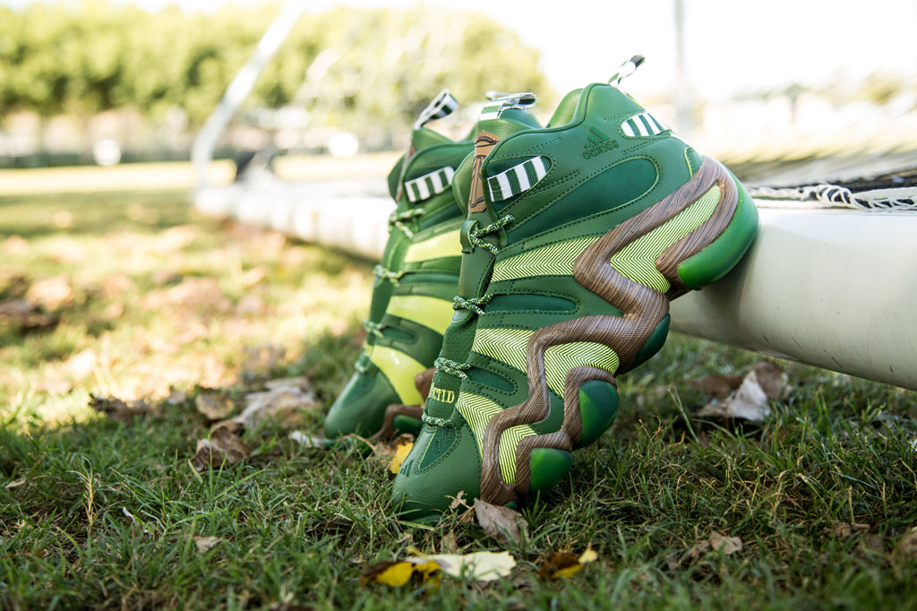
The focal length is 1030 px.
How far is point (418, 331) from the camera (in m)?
0.78
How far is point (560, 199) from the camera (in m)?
0.66
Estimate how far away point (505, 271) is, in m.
0.66
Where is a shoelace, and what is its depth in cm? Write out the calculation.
Pixel: (472, 301)
Opposite edges: (437, 418), (498, 219)
Size in the image = sqrt((498 - 437)^2 + (418 - 219)^2) = 208 px
Physical size ≈ 13.5 cm
Distance from the camera = focal length * physical size / size in the image = 1030 * 13.5 / 208 = 66.9 cm
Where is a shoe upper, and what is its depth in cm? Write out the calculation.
Pixel: (537, 274)
Opposite edges: (416, 517), (625, 94)
Size in the image = sqrt((625 - 416)^2 + (517 - 94)^2) = 472 px
Physical size ≈ 30.2 cm
Distance from the camera = focal length * physical size / size in the image = 1030 * 30.2 / 472 = 65.9 cm
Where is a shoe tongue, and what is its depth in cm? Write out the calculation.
Pixel: (500, 132)
Opposite edges: (454, 193), (519, 108)
Size in the image = sqrt((519 - 454)^2 + (193 - 108)^2) = 107 px
Physical size ≈ 7.1 cm
Distance from the camera = focal length * physical size / size in the image = 1030 * 7.1 / 107 = 68.3 cm
